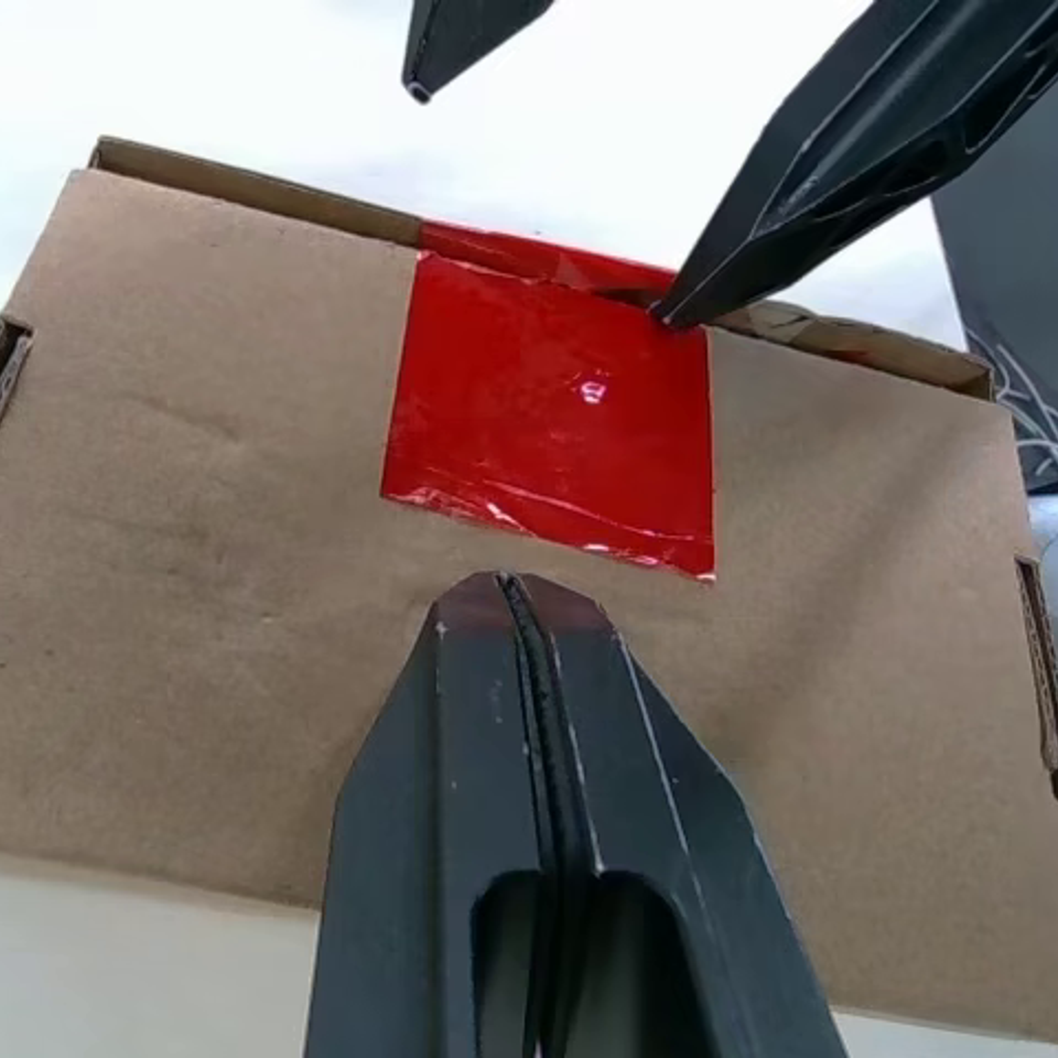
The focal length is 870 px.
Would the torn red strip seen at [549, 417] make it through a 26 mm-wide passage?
nope

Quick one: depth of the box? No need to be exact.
Looks like 91 mm.

